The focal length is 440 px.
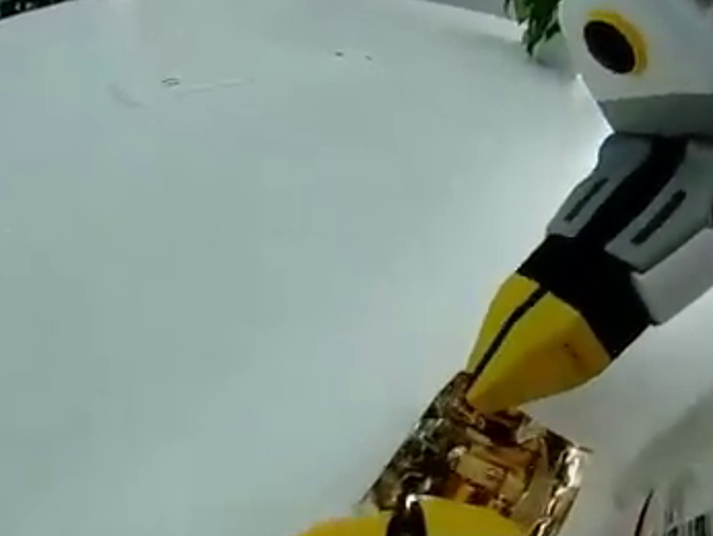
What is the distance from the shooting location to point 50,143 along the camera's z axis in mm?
224

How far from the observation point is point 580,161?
1.262 ft

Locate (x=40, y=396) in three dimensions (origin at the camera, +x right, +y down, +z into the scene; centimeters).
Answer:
(-11.1, 4.1, 11.6)

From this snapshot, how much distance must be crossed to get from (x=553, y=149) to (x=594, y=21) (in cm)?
29.1

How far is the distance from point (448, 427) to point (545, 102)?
0.538 meters

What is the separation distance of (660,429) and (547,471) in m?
0.087

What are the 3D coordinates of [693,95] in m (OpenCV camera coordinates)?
(0.105, -0.058, 0.100)

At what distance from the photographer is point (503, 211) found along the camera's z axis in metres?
0.265

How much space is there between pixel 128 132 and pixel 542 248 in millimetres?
250

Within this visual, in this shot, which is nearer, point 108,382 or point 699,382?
point 108,382

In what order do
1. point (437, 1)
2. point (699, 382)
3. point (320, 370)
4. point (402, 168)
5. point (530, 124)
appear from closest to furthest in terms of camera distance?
point (320, 370), point (699, 382), point (402, 168), point (530, 124), point (437, 1)

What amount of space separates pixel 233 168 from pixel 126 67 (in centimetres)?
21.9

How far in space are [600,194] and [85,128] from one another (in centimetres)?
30.0

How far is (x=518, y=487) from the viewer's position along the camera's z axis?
0.119m

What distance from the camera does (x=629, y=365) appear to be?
7.30 inches

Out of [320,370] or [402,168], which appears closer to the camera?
[320,370]

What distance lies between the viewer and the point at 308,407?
0.458 feet

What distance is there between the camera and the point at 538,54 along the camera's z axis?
2.596 ft

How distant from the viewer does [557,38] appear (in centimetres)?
75.1

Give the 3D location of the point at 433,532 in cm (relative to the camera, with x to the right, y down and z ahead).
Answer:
(1.5, 5.6, 7.8)

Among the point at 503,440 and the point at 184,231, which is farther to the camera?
the point at 184,231

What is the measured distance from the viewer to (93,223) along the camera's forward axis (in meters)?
0.181

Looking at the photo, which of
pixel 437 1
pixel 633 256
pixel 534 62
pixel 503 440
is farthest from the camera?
pixel 437 1
